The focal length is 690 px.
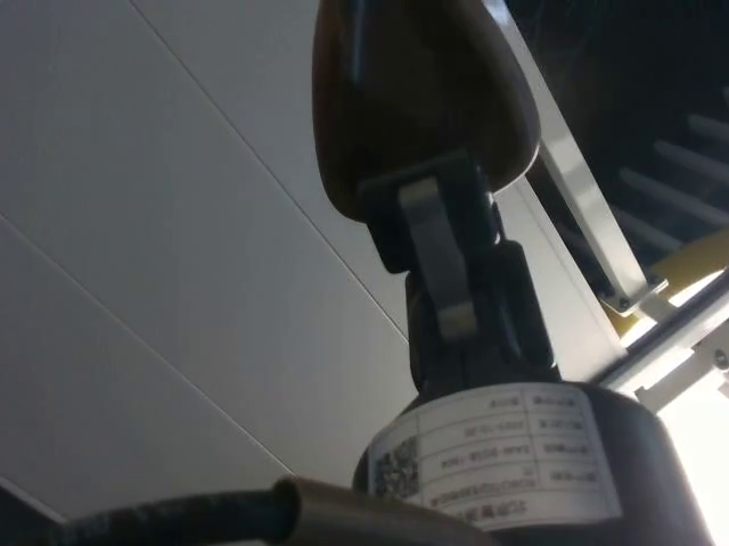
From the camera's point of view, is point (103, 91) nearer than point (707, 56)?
Yes

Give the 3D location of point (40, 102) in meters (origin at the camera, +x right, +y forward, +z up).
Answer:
(-0.534, 1.145, 0.299)

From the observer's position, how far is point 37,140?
3.826 ft

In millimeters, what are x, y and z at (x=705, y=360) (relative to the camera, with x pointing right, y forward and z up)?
(817, 1685, -180)

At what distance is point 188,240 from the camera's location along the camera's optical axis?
1.273m

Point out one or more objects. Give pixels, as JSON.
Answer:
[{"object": "cup", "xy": [422, 102]}]

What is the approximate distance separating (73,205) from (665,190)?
1.866 metres

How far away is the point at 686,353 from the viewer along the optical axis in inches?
66.65

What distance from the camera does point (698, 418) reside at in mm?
1730

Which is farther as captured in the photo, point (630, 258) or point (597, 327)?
point (630, 258)

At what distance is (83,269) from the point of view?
1256mm

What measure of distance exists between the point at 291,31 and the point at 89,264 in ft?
1.788

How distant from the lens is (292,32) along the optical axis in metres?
1.168

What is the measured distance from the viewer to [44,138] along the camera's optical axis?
116.7 cm

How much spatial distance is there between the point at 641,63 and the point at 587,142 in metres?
0.314

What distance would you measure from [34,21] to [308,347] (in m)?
0.744

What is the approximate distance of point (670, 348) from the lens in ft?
5.391

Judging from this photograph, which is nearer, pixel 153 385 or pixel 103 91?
pixel 103 91
